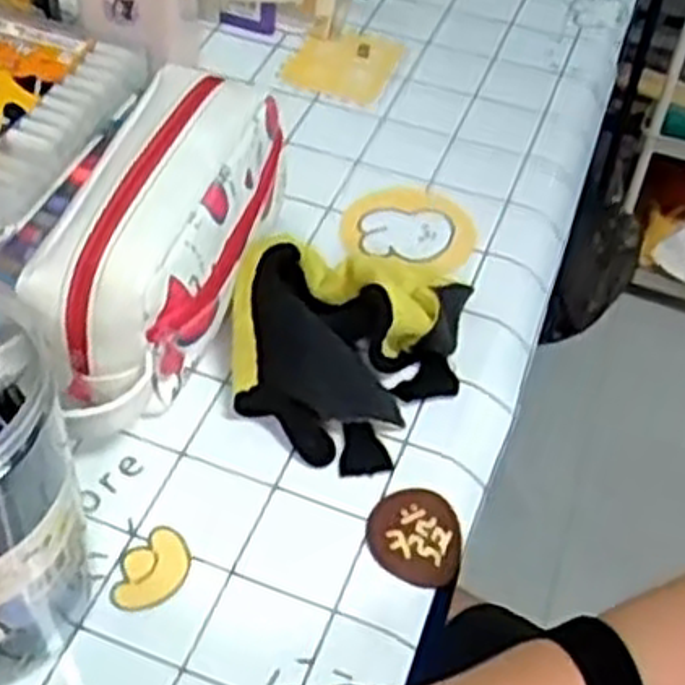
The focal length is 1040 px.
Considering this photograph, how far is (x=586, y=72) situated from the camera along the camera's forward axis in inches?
29.67

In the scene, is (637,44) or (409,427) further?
(637,44)

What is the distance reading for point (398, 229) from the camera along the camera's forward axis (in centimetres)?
62.6

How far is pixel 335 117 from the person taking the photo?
69.1 cm

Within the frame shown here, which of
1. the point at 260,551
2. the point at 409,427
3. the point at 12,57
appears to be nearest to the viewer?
the point at 260,551

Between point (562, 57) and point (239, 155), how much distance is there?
32.0 cm

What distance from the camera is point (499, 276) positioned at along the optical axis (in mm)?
605

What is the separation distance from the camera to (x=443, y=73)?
0.736 metres

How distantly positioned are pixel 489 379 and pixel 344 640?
172 millimetres

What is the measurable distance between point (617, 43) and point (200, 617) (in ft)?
1.873

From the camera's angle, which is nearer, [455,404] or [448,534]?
[448,534]

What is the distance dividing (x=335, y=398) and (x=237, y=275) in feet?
0.266

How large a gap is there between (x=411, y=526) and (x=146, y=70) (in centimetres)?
34.2

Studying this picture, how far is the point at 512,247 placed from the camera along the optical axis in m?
0.622

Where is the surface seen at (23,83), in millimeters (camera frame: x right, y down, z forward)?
(-192, -156, 618)

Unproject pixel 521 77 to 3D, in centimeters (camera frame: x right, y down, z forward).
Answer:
(12.7, -18.8, 73.9)

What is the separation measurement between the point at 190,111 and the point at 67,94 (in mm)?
114

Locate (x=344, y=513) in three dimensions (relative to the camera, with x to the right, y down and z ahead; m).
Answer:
(0.001, 0.080, 0.492)

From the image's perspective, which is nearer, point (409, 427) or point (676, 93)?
point (409, 427)

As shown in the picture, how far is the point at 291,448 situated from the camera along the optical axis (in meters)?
0.510

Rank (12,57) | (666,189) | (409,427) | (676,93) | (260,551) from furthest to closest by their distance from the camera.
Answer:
1. (666,189)
2. (676,93)
3. (12,57)
4. (409,427)
5. (260,551)

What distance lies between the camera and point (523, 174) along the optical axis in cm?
66.3

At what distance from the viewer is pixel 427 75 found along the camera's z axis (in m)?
0.733
